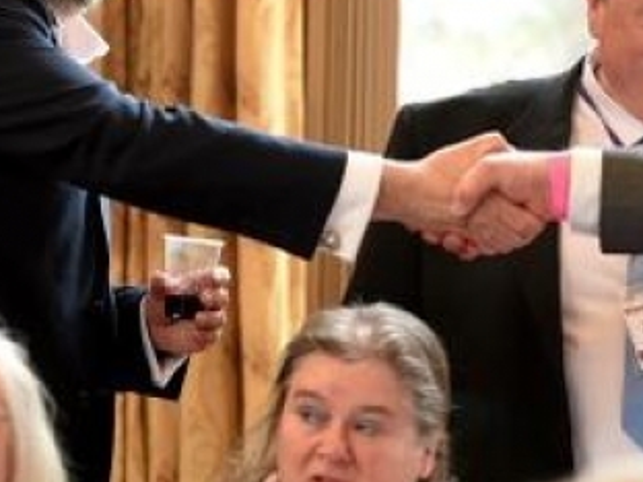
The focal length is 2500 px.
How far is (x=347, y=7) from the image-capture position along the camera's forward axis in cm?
609

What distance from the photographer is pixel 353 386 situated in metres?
3.27

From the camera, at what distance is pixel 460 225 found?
3497 mm

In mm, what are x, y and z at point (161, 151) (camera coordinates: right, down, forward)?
(-221, -125, 3482)

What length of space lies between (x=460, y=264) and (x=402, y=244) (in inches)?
4.3

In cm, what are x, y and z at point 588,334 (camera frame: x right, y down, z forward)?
(39, 14, 365)

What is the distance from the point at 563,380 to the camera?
11.9ft

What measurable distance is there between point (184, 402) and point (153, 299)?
239 cm

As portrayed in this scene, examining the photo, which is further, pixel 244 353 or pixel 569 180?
pixel 244 353

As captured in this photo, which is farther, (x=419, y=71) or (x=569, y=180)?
(x=419, y=71)

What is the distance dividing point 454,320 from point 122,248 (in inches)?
105

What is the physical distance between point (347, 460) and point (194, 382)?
2850mm

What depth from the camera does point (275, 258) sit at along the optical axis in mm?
5908

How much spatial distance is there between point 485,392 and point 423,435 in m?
0.37

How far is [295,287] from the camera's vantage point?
6.04 meters

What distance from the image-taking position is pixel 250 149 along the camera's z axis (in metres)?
3.54

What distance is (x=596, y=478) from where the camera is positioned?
1.22m

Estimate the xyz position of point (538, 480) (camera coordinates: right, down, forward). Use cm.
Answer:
(31, 35, 359)

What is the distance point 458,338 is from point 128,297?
50cm

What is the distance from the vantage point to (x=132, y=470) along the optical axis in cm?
627
